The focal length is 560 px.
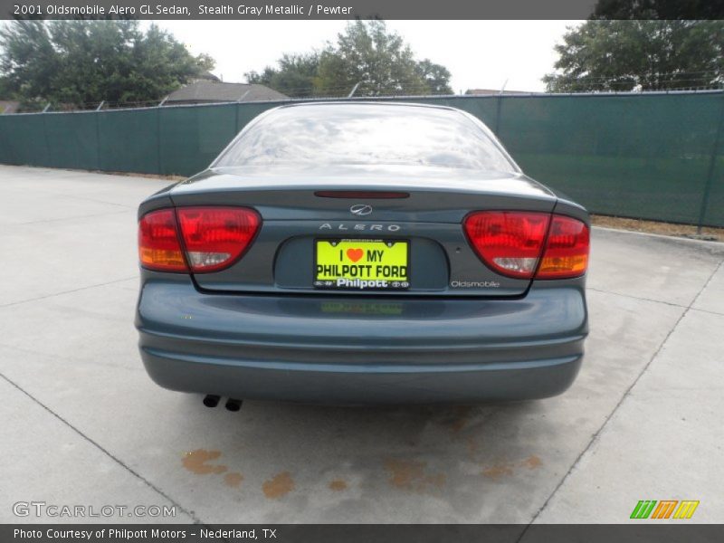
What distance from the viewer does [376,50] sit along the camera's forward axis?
59531mm

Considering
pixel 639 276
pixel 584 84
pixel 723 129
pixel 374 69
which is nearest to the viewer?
pixel 639 276

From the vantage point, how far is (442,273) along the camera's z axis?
202 centimetres

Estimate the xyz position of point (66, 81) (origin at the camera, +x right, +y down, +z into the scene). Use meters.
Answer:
(-18.66, -11.97, 35.28)

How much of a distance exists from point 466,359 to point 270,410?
1.25 metres

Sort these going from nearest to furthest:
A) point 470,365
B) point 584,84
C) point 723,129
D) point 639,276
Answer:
point 470,365 → point 639,276 → point 723,129 → point 584,84

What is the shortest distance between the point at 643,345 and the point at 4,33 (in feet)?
142

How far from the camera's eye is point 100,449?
2.43 m

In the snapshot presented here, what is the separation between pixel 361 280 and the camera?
2.01m

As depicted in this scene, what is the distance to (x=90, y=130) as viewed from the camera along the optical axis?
58.8ft

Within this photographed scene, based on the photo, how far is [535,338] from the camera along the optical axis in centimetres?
197

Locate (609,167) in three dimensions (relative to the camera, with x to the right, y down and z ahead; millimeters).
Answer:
(3793, -1588, 8562)

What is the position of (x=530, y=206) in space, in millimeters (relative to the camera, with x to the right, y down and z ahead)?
(612, -235, 2027)

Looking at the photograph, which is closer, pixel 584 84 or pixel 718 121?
pixel 718 121

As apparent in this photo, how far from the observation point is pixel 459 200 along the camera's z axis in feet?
6.54

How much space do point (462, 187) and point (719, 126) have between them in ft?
23.7

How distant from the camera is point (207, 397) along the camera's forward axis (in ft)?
7.79

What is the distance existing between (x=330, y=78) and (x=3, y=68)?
30.6 meters

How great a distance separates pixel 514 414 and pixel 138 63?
3937 cm

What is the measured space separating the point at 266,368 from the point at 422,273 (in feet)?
2.12

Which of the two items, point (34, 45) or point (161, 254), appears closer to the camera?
point (161, 254)

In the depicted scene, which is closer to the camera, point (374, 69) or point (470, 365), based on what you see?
point (470, 365)

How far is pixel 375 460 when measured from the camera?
239 centimetres
